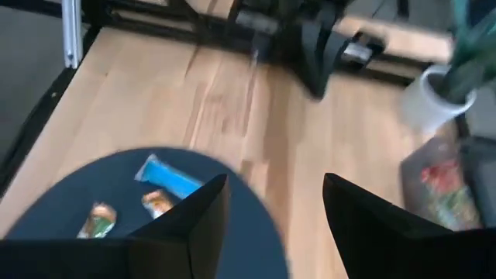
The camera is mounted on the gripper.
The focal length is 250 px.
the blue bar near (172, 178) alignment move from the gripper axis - left 126mm, then down 126mm
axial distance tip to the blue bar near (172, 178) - 230mm
